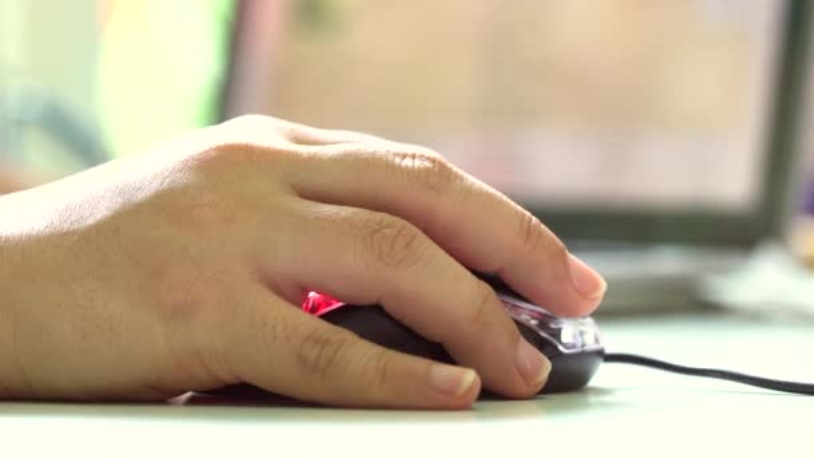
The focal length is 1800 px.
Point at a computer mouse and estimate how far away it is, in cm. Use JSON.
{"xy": [528, 318], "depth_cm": 46.4}
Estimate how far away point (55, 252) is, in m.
0.447
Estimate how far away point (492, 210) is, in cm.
45.5
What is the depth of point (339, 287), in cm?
44.2
